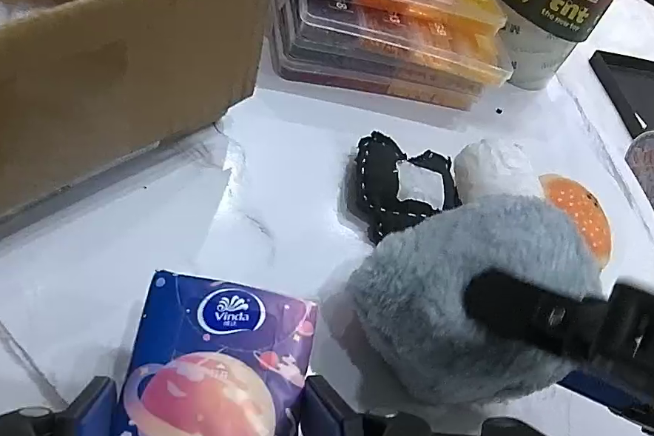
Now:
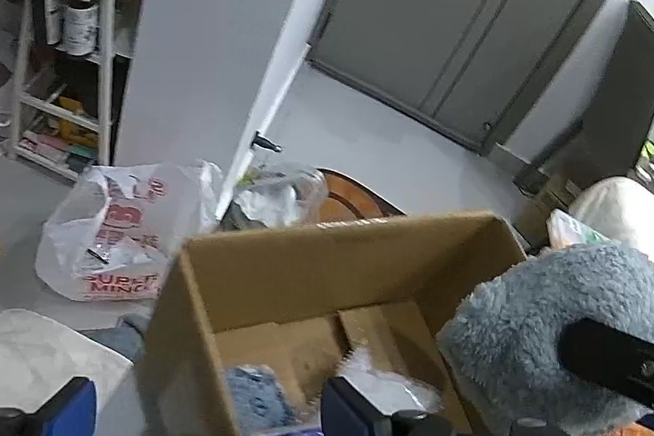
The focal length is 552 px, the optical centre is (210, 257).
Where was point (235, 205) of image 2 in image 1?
hidden
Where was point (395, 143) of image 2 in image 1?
out of view
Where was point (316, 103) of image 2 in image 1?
out of view
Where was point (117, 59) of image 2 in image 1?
out of view
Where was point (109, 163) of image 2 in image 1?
out of view
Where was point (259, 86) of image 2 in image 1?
out of view
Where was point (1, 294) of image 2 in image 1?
out of view
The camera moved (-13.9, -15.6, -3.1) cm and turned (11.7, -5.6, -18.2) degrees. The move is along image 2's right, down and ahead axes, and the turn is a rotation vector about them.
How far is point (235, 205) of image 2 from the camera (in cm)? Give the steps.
In image 1: hidden, so can't triangulate
Estimated depth ≈ 125.2 cm
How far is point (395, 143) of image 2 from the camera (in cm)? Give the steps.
In image 1: out of view, so can't triangulate
Estimated depth ≈ 169.1 cm
